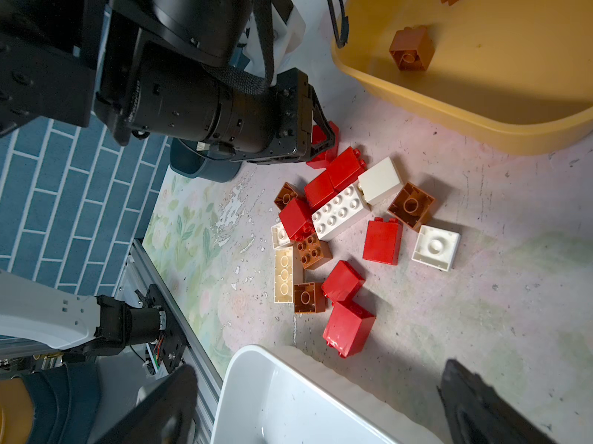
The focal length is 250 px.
Find the true width of the brown lego near 411,48. Use a full sentence. In reality, the brown lego near 411,48 is 1.7 inches wide.
Guess how far the brown lego near 411,48 is from the lens. Use a full sentence. The image puts the brown lego near 411,48 at a depth of 9.5 inches.
